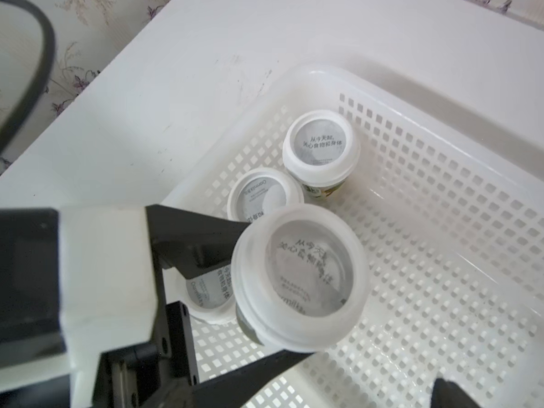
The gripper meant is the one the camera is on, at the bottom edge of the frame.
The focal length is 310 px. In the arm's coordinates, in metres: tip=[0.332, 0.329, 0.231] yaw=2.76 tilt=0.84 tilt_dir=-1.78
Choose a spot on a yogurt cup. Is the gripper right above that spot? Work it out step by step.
Yogurt cup: pixel (320, 145)
Where the gripper would land: (347, 365)
Offset right in the image ≈ -0.011 m
Offset up in the image ≈ 0.178 m
Image right, in the arm's axes = (cos(yaw), sin(yaw)) = (cos(2.76), sin(2.76)) = (-0.928, 0.372)
Image up, in the arm's axes = (-sin(yaw), cos(yaw)) = (-0.372, -0.928)
Move = offset right * image right + offset up * image up = -0.011 * (-0.928, 0.372) + 0.178 * (-0.372, -0.928) = (-0.056, -0.169) m
Target = tip + move = (0.332, 0.329) + (-0.056, -0.169) = (0.276, 0.160) m
Length of the move = sqrt((-0.056)^2 + (-0.169)^2) = 0.178 m
Lined up (within 0.02 m)? 0.178 >= 0.02, so no
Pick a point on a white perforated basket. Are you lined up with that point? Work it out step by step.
White perforated basket: pixel (521, 301)
Where the gripper would land: (347, 365)
Offset right in the image ≈ 0.163 m
Offset up in the image ≈ 0.053 m
Image right, in the arm's axes = (cos(yaw), sin(yaw)) = (cos(2.76), sin(2.76)) = (-0.928, 0.372)
Image up, in the arm's axes = (-sin(yaw), cos(yaw)) = (-0.372, -0.928)
Move = offset right * image right + offset up * image up = 0.163 * (-0.928, 0.372) + 0.053 * (-0.372, -0.928) = (-0.171, 0.011) m
Target = tip + move = (0.332, 0.329) + (-0.171, 0.011) = (0.161, 0.340) m
Length of the move = sqrt((-0.171)^2 + 0.011^2) = 0.171 m
Lined up (within 0.02 m)? 0.171 >= 0.02, so no
